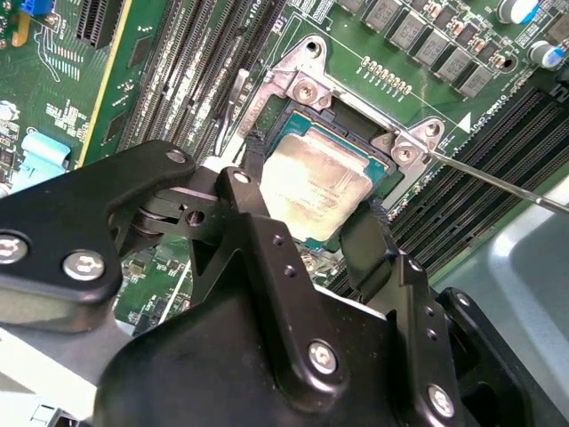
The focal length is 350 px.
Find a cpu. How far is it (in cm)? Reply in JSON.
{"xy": [312, 183], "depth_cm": 14.4}
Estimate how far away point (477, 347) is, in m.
0.100
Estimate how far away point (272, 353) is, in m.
0.065
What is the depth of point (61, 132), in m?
0.146
